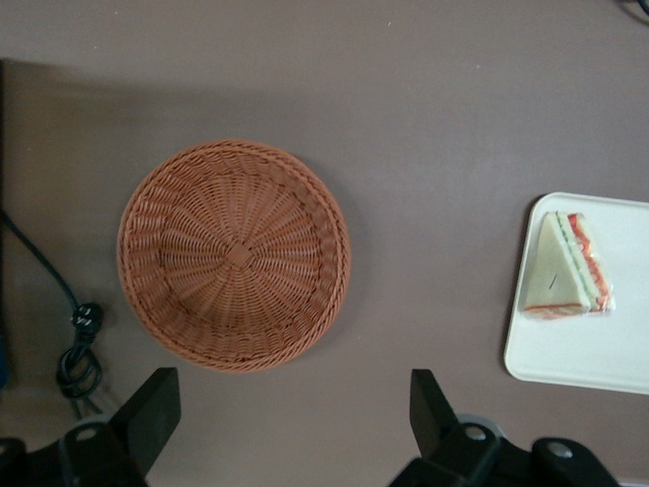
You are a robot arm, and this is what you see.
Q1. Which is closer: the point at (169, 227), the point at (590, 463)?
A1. The point at (590, 463)

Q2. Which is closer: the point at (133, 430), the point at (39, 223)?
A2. The point at (133, 430)

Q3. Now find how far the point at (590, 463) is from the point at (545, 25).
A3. 576 millimetres

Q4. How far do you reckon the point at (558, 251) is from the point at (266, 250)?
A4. 383 millimetres

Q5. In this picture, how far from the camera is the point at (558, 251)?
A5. 509 millimetres

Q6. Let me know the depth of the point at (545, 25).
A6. 504 millimetres

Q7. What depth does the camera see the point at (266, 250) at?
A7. 526 millimetres

